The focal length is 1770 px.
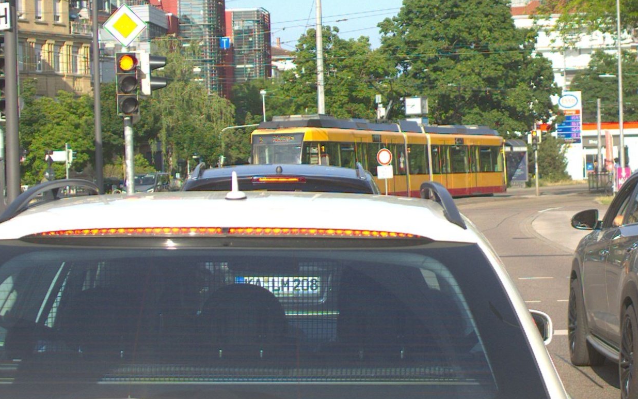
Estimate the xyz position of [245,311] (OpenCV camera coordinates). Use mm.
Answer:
(-150, 229, 3636)

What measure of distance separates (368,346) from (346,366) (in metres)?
0.21

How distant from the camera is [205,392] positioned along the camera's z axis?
3.36 metres

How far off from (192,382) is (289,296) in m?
0.28

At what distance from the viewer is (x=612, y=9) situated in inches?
2681

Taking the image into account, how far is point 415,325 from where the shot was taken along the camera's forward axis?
145 inches

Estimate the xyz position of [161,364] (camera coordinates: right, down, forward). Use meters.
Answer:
(-0.32, 0.33, 3.55)

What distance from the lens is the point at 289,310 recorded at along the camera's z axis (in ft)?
11.8

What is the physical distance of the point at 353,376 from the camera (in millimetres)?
3931

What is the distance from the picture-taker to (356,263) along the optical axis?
3784 mm

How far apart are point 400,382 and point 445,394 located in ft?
0.66

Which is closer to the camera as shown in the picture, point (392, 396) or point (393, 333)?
point (393, 333)

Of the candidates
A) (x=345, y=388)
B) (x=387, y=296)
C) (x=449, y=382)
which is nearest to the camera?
(x=345, y=388)

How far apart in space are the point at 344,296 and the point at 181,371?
0.44 m

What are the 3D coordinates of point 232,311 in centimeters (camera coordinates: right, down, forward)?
(-18, 23, 364)

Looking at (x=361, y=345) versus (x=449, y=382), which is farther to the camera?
(x=449, y=382)

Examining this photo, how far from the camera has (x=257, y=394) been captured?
11.5ft

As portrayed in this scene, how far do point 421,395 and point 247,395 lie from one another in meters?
0.50

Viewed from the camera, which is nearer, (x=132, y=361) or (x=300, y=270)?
(x=132, y=361)

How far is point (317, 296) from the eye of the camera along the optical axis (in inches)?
144

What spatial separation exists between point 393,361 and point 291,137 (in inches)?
2269

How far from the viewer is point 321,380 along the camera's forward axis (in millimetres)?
3489

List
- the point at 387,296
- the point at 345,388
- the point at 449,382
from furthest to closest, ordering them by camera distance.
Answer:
the point at 449,382, the point at 387,296, the point at 345,388
